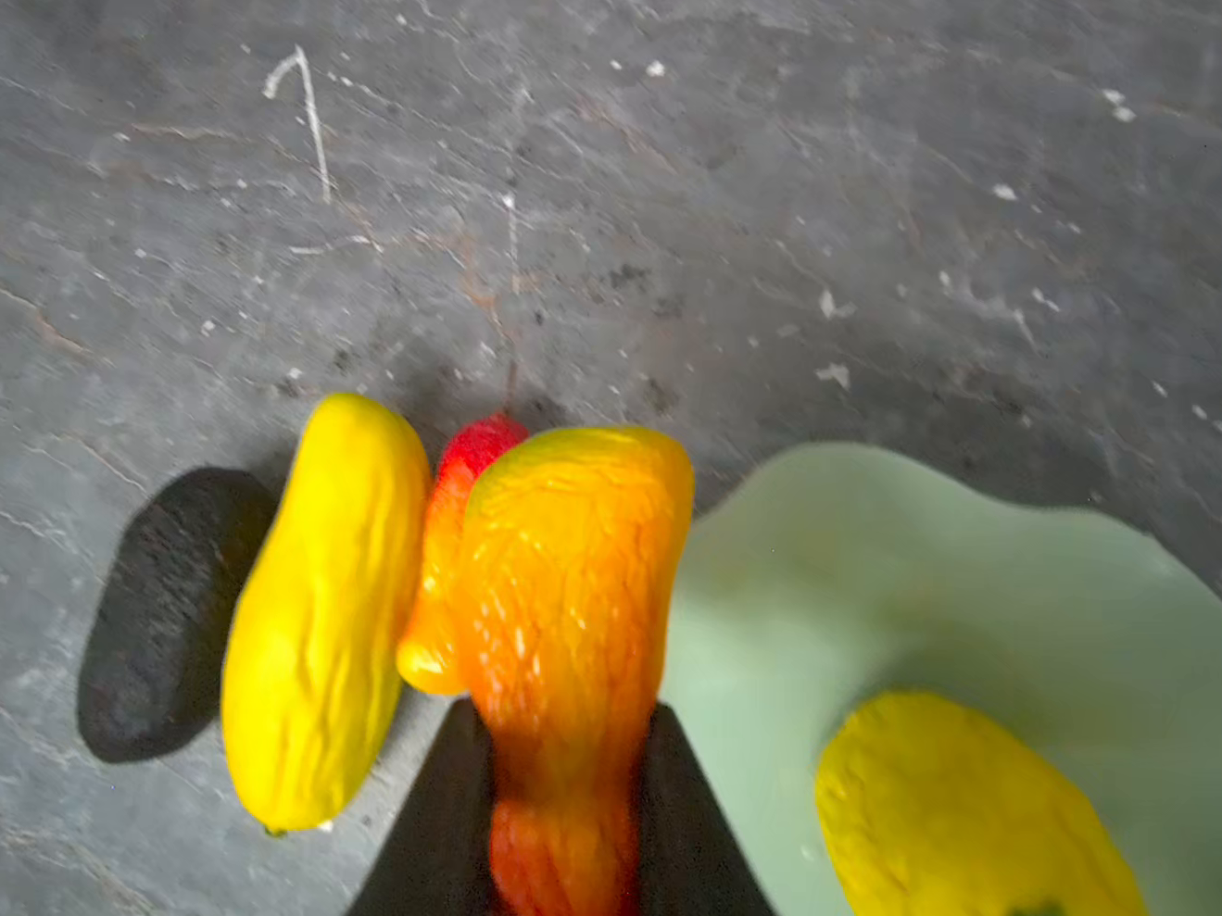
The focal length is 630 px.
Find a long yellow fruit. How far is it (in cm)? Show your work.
Position in the image: (311, 682)
Opposite edges: (239, 599), (401, 629)
Size in the image = sqrt((401 - 239)^2 + (629 - 599)^2) = 165 px
Real size ≈ 4.8 cm
Depth = focal length * real size / size in the image = 630 * 4.8 / 165 = 18.3 cm
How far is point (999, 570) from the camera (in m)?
0.167
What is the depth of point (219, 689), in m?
0.202
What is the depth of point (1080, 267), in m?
0.222
